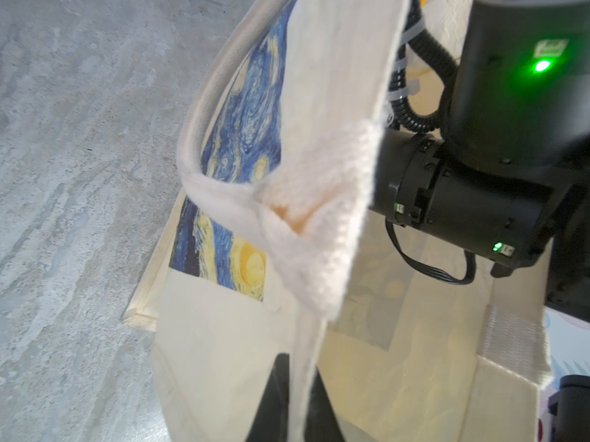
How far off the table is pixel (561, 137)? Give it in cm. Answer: 29.5 cm
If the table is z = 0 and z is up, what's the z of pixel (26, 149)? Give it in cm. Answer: 0.0 cm
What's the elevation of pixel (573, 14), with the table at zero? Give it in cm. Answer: 30.6 cm
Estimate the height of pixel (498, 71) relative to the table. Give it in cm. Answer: 28.6 cm
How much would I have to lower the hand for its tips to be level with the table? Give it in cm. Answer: 23.4 cm
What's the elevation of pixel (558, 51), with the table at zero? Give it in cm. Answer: 30.1 cm
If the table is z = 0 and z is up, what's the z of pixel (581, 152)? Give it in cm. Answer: 29.8 cm
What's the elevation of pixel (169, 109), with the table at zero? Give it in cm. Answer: 0.0 cm
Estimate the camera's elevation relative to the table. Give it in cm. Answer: 32.0 cm
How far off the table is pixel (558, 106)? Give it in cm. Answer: 29.7 cm
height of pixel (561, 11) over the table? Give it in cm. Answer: 30.4 cm
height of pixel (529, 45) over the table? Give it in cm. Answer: 29.6 cm
